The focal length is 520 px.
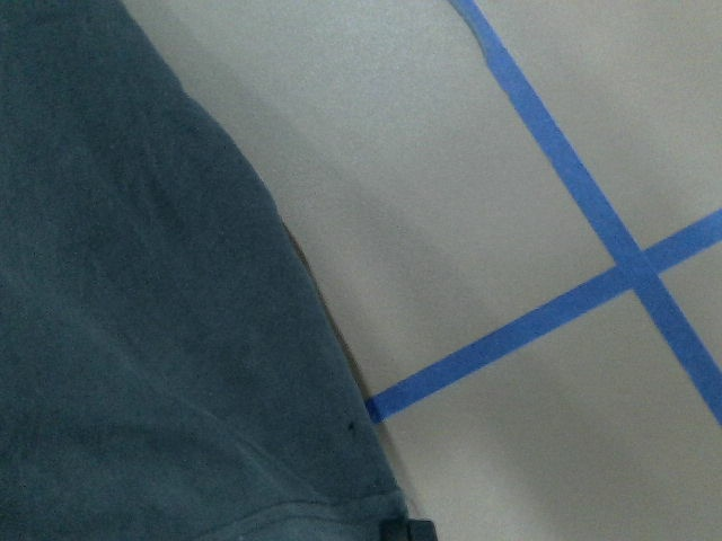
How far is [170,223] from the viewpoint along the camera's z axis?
0.212 metres

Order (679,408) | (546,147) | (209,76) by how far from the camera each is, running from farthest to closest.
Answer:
(209,76) > (546,147) > (679,408)

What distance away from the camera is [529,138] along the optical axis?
209 millimetres

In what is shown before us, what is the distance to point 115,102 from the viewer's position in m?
0.224

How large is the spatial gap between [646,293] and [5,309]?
0.256m

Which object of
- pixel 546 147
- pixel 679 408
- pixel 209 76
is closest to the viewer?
pixel 679 408

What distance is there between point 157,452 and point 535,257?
0.165m

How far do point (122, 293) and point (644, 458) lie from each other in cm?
20.9

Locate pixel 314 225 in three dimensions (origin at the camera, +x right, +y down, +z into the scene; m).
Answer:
(-0.021, -0.019, 0.227)

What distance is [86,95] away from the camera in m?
0.226

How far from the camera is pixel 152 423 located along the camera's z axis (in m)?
0.204

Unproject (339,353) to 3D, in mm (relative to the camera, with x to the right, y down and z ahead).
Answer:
(-9, 32, 194)

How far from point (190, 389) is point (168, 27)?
178 mm

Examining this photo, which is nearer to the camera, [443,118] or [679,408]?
[679,408]

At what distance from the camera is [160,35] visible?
259mm

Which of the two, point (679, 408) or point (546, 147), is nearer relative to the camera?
point (679, 408)

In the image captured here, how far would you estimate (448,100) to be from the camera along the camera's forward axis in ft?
0.720

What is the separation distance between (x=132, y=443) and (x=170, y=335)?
0.145 feet

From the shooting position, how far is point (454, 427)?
0.663 ft

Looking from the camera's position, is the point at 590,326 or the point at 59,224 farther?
the point at 59,224

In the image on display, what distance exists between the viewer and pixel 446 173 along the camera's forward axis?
0.707 ft

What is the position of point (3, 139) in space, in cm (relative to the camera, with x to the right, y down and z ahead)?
(-15.7, -5.7, 22.7)

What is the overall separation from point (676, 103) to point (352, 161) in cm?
12.8
